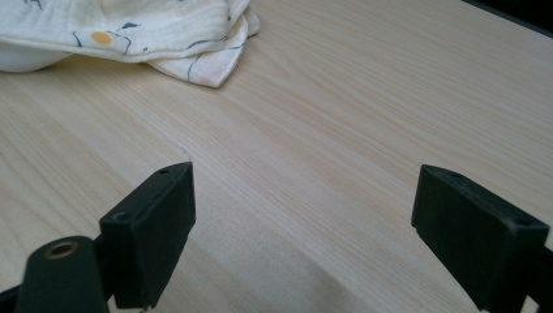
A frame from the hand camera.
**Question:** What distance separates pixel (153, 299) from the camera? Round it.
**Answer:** 7 cm

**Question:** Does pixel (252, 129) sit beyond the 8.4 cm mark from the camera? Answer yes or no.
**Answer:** yes

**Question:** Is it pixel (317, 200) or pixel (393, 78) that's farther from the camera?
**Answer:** pixel (393, 78)

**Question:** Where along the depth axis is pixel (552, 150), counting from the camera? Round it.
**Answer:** 21 cm

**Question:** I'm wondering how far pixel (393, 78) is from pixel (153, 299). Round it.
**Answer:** 24 cm

